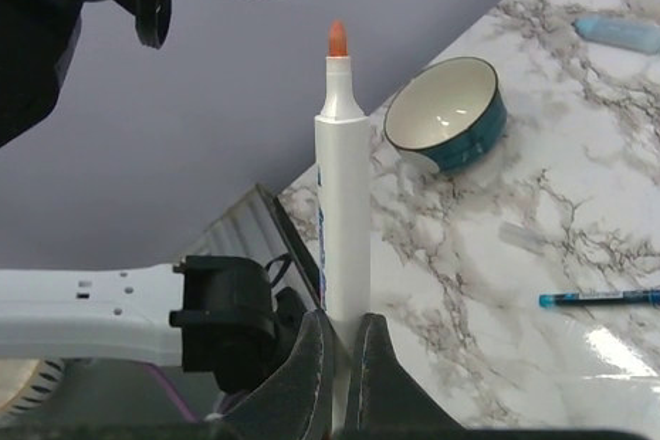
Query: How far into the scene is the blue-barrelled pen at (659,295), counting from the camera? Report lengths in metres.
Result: 0.374 m
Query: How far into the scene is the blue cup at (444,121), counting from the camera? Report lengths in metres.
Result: 0.543 m
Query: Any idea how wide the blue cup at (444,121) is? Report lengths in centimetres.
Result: 11.0 cm
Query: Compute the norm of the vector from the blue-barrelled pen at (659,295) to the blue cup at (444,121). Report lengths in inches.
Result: 10.3 in
